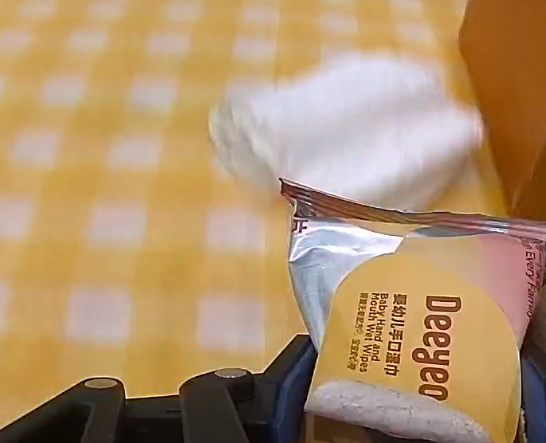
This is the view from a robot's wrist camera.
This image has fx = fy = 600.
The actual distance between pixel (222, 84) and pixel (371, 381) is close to 29.6 centimetres.
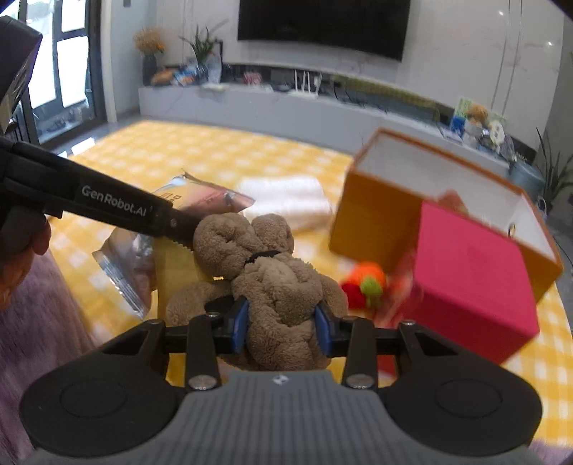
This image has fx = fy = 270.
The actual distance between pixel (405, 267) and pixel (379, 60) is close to 175.5 centimetres.
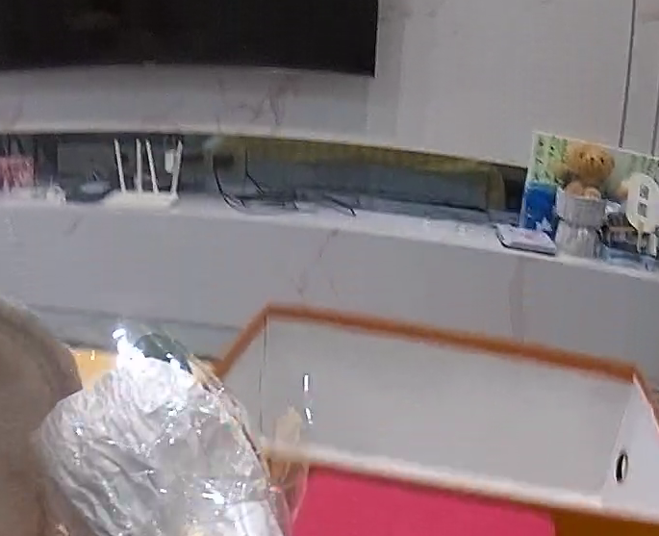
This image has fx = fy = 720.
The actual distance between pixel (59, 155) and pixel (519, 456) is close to 186.6 centimetres.
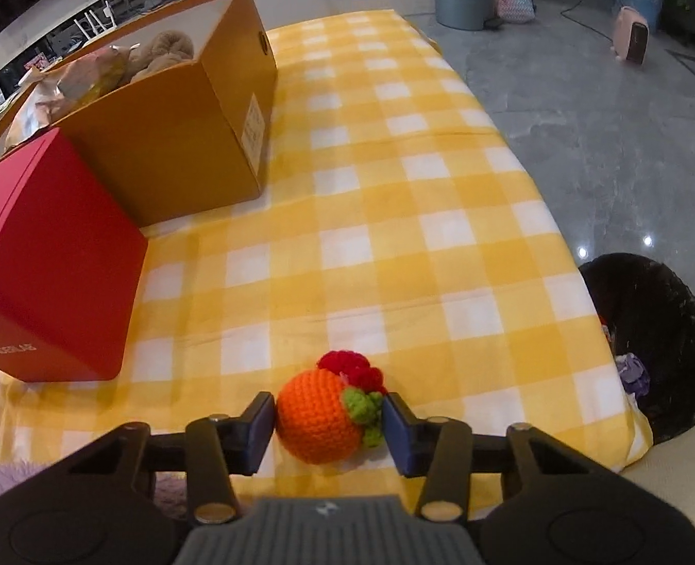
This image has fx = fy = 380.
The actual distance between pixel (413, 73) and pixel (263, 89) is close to 14.3 centimetres.
